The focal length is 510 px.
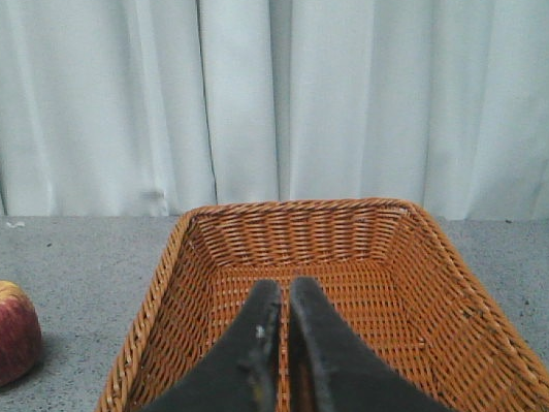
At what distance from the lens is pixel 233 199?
2.137 feet

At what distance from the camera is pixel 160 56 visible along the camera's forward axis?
1.887ft

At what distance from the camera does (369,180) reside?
24.99 inches

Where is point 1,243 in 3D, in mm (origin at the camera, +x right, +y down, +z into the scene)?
(-318, 43, 605)

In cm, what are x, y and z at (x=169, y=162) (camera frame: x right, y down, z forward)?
(-12.9, -5.4, 62.8)

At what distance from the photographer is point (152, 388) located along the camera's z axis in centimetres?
31.3

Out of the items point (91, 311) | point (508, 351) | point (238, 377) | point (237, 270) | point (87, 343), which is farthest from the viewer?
point (237, 270)

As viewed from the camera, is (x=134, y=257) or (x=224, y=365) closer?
(x=224, y=365)

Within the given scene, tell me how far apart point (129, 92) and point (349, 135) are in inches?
10.52

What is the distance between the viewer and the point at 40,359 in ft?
1.339

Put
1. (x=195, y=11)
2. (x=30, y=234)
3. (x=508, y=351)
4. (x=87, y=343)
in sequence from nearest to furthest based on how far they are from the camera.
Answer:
(x=508, y=351) → (x=87, y=343) → (x=195, y=11) → (x=30, y=234)

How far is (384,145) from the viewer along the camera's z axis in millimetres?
613

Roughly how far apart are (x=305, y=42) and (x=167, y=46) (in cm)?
15.5

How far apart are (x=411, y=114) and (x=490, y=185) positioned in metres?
0.130

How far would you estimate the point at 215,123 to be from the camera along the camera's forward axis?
605mm

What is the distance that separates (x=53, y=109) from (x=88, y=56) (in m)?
0.082

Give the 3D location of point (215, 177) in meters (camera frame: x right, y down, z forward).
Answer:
(-0.075, -0.036, 0.640)

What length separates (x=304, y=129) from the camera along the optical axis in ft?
1.997

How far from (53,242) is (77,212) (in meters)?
0.083

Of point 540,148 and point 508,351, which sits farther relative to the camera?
point 540,148

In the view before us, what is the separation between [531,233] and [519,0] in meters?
0.262

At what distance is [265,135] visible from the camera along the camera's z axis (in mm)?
606
